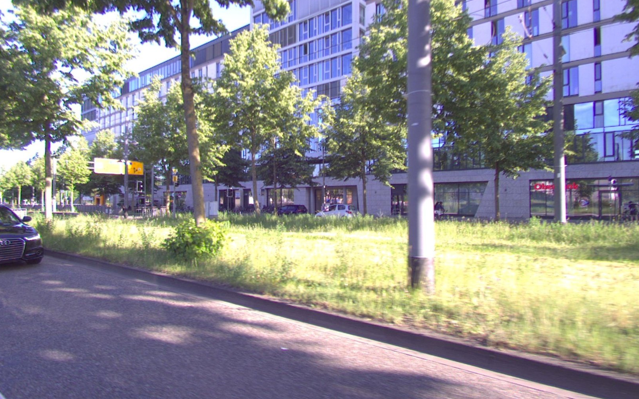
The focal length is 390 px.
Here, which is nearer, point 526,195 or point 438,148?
point 526,195

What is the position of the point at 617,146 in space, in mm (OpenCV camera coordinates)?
(24288, -4222, 33779)

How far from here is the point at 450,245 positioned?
12063 millimetres

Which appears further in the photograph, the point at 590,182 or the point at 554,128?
the point at 590,182

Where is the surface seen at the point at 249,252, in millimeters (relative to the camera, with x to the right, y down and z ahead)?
(-1598, 1174, 8848)

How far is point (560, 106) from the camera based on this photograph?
14293 millimetres

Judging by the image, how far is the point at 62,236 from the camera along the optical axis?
1203 cm

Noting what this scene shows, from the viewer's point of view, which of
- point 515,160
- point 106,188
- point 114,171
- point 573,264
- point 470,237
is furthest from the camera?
point 106,188

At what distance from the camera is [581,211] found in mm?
35200

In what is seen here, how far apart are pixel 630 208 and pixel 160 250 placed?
33330mm

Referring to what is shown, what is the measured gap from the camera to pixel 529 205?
37184 millimetres

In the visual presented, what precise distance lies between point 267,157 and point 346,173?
11.3 meters

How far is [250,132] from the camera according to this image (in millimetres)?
26176

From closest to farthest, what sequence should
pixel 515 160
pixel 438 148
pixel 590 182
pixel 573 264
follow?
pixel 573 264
pixel 515 160
pixel 590 182
pixel 438 148

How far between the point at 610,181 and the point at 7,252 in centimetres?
3660

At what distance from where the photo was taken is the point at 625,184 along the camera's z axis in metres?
33.1

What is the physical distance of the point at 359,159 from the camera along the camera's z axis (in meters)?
34.4

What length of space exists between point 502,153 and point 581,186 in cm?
1171

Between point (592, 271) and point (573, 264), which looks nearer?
point (592, 271)

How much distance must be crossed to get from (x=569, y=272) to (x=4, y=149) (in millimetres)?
24070

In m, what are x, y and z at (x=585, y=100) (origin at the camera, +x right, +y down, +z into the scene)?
(22.42, -8.14, 34.74)

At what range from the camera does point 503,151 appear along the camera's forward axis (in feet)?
83.9

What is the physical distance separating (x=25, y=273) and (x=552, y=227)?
16309mm
